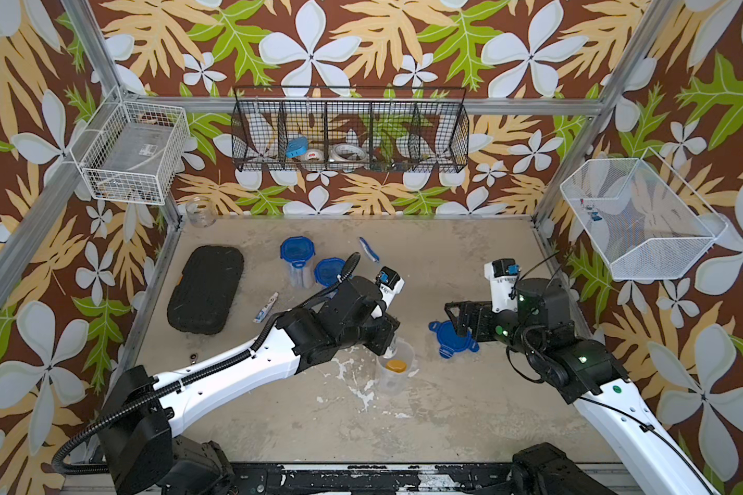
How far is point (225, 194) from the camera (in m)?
1.208
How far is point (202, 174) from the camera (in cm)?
113.9
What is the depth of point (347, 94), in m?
0.949
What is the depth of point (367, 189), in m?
1.190
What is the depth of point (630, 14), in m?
0.810
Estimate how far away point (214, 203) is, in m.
1.224
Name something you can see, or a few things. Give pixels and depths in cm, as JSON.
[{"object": "blue lid", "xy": [297, 251], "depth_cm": 97.8}, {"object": "black rubber mat", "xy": [205, 267], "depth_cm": 103.3}, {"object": "white mesh basket", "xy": [645, 223], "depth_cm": 83.2}, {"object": "white wire basket", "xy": [128, 149], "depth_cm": 87.7}, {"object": "glass jar corner", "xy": [201, 211], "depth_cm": 123.7}, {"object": "black wire basket", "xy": [292, 129], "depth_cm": 99.5}]
